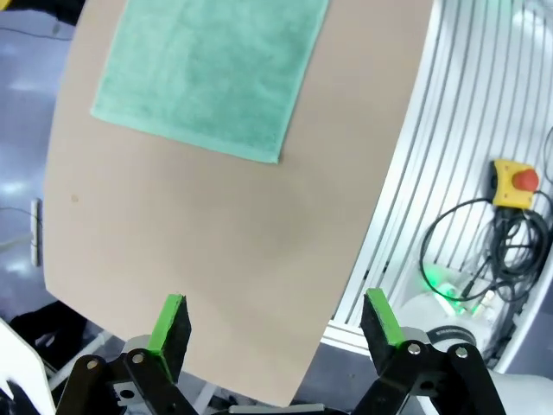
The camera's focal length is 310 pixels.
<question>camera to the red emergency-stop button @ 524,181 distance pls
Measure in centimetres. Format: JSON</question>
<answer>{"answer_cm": 38.6}</answer>
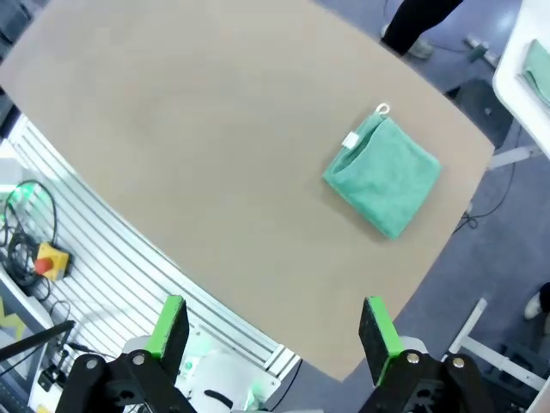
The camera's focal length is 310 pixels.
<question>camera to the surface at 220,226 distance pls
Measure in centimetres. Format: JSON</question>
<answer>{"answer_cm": 54.9}</answer>
